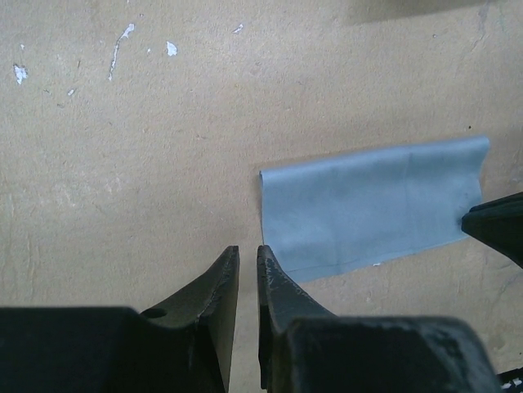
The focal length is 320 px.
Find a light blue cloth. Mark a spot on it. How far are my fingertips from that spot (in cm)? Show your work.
Where the fingertips would meet: at (248, 253), depth ~ 14.8 cm
Light blue cloth: at (340, 214), depth ~ 18.4 cm
Forward = object depth - fingertip depth = 18.4 - 14.8 = 3.6 cm
Right of the fingertips ~ 5.1 cm
Down from the fingertips ~ -1.6 cm
Distance = sqrt(forward**2 + right**2 + down**2) = sqrt(3.6**2 + 5.1**2 + (-1.6)**2) = 6.4 cm
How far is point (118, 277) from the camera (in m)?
0.164
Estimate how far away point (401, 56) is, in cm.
18.5
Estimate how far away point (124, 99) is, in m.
0.159
